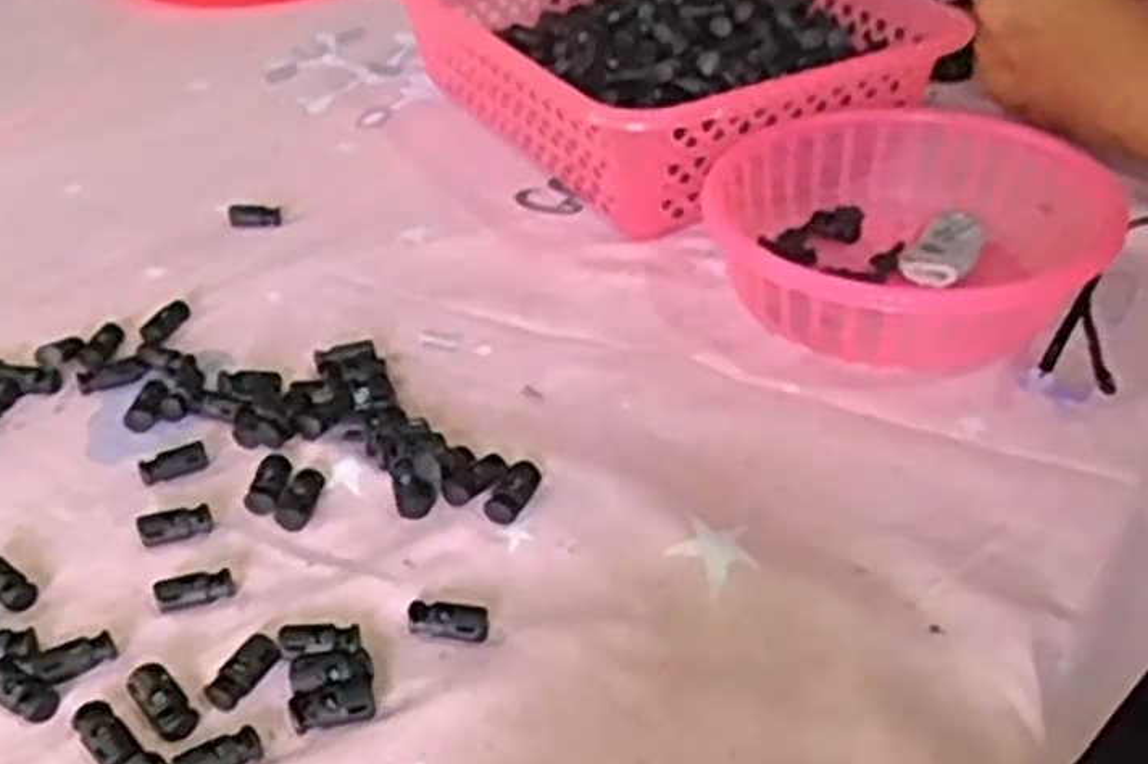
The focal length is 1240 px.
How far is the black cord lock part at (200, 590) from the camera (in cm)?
44.9
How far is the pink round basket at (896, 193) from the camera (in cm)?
56.7
